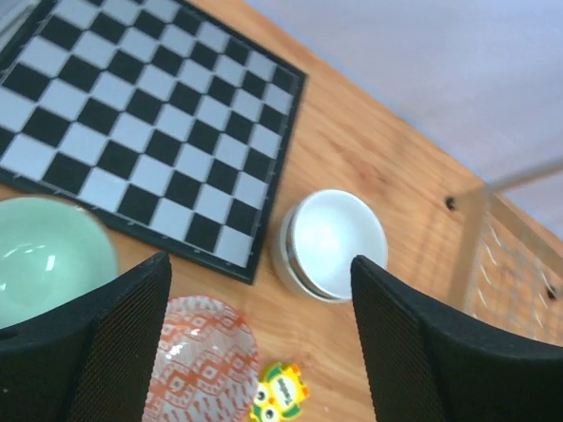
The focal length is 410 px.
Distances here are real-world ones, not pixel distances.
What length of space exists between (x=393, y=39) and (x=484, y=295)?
1.343 feet

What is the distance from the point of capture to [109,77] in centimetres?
42.5

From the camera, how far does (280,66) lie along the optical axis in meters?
0.560

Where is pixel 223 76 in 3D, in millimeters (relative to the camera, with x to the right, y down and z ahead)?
(-72, -166, 503)

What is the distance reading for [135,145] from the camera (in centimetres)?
41.6

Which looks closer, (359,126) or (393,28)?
(393,28)

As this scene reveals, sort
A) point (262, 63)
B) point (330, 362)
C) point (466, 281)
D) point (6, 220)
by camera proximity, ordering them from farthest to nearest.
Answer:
point (466, 281)
point (262, 63)
point (330, 362)
point (6, 220)

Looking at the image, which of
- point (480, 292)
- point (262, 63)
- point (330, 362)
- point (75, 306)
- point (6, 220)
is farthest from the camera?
point (480, 292)

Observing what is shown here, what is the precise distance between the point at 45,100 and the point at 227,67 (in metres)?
0.219

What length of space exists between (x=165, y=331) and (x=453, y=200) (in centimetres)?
52.1

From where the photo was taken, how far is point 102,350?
0.086 meters

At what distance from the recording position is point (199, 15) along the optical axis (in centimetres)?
51.5

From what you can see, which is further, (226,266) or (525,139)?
(525,139)

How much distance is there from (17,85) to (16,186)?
0.103m

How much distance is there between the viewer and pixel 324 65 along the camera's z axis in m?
0.638

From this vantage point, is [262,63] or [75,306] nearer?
[75,306]

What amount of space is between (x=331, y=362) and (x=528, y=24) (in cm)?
47.4

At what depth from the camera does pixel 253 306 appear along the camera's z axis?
0.447 metres

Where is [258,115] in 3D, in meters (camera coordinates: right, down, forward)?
(-0.030, -0.119, 0.511)

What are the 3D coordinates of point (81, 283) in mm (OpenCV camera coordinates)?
(-166, 60, 331)

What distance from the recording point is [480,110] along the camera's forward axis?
2.088 feet

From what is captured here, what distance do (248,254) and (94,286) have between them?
0.166 m

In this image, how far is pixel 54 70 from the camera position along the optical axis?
1.303ft
